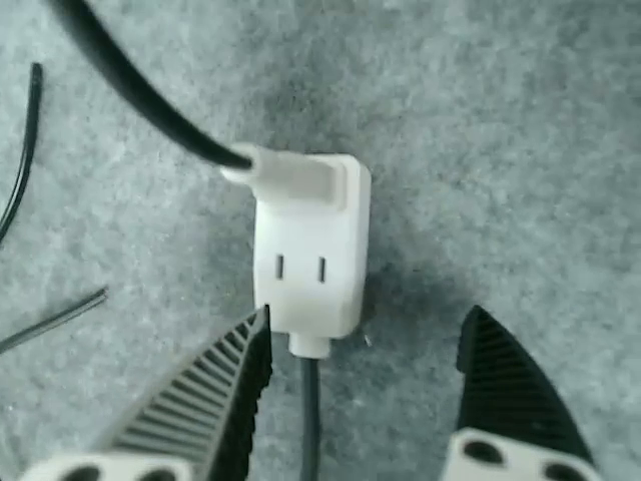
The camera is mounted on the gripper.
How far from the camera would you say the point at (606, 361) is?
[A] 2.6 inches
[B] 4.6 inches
B
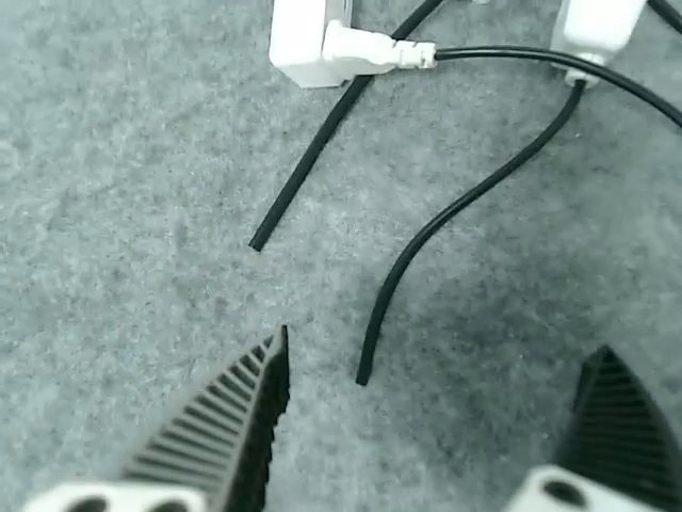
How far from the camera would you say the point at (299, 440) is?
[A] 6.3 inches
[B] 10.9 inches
A
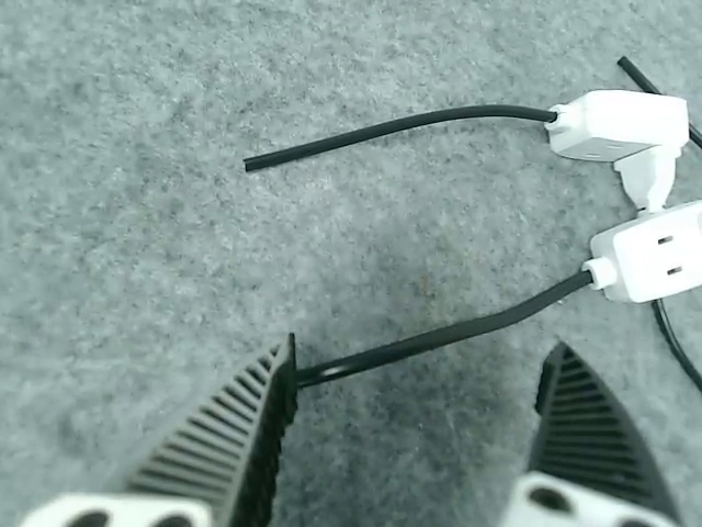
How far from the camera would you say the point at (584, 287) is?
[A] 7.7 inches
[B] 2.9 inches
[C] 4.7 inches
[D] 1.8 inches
A
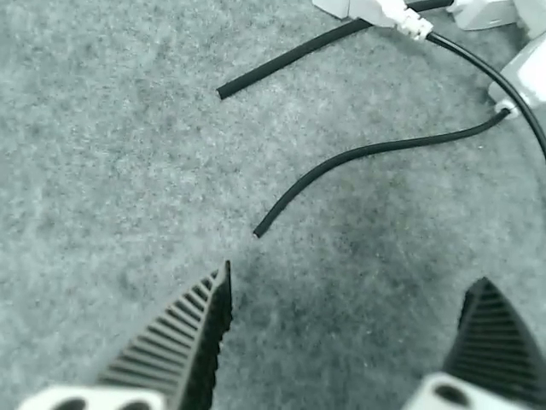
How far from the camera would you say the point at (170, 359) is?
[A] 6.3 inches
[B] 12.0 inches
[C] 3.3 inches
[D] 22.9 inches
C
